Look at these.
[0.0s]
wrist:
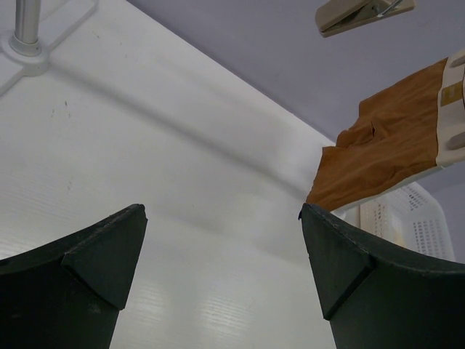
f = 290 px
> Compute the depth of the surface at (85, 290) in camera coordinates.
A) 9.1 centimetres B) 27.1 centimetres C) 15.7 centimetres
A)
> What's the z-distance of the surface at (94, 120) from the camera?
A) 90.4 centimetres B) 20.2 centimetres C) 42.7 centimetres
C)
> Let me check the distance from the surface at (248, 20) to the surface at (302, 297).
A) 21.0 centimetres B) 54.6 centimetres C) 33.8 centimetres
B)
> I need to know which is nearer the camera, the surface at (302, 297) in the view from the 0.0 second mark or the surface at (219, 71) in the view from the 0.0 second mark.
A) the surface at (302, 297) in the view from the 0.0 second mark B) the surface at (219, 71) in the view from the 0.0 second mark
A)
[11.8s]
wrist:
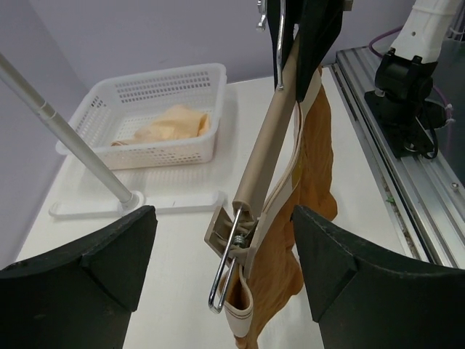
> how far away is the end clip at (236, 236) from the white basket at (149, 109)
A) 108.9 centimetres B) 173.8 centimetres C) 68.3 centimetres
C)
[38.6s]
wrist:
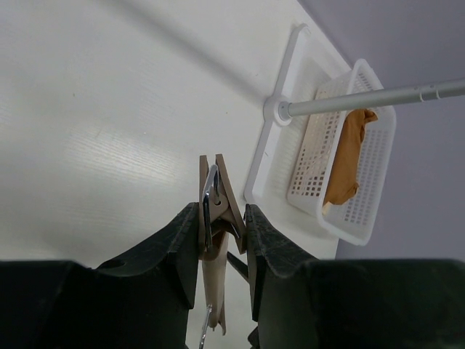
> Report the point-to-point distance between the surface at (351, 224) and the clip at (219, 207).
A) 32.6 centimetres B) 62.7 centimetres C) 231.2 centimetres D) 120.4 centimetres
B)
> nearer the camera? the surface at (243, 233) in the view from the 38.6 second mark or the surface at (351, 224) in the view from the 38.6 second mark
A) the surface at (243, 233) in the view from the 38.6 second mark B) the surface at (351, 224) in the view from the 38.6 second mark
A)
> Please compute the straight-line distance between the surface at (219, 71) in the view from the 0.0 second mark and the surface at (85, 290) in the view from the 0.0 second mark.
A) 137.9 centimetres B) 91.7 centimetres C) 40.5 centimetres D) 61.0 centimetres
D)
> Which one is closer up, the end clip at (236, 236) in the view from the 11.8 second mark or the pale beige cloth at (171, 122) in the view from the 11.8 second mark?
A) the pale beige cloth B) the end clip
B)
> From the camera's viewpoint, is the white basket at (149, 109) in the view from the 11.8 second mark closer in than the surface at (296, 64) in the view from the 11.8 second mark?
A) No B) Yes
A)
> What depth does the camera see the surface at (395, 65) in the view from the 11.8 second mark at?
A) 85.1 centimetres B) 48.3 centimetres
B)
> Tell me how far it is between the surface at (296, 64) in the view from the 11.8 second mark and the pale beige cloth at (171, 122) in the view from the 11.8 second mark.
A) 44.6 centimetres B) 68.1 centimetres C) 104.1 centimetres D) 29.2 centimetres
A)
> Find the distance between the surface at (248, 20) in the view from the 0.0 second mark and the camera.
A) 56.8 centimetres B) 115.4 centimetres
A)
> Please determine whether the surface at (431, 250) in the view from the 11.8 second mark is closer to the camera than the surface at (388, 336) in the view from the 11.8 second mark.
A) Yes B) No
B)
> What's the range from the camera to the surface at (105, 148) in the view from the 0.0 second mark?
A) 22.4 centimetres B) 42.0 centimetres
B)
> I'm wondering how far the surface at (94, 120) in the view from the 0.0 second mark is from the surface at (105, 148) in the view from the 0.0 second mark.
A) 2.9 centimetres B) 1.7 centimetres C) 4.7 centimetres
C)
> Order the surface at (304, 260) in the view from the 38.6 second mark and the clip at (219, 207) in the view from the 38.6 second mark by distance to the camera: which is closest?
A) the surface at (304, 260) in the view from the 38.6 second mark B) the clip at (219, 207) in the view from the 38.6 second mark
A)
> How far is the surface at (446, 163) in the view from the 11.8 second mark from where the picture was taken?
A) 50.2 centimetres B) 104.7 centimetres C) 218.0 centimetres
A)
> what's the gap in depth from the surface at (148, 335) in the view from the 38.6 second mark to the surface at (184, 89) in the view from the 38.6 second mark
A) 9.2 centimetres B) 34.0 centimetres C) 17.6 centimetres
B)
